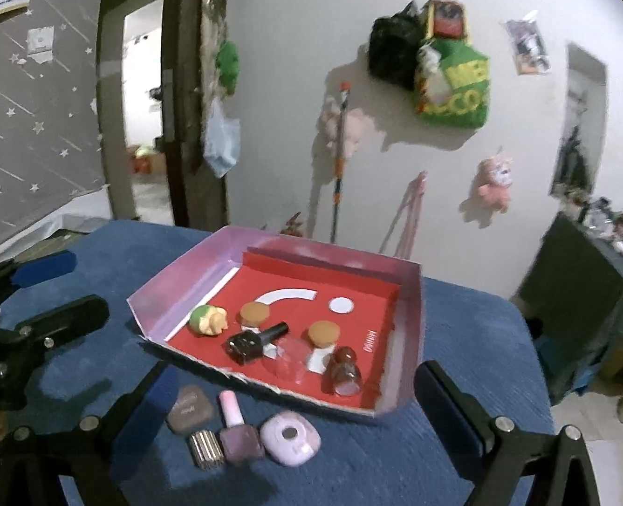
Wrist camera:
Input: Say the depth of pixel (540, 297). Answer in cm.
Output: 109.8 centimetres
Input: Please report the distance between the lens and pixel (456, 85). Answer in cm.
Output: 88.4 centimetres
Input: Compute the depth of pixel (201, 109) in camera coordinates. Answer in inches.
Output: 37.3 inches
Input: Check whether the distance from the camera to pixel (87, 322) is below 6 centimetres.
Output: No
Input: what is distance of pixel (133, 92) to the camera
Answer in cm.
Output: 359.2 centimetres
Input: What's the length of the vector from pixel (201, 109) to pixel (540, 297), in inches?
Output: 69.4 inches
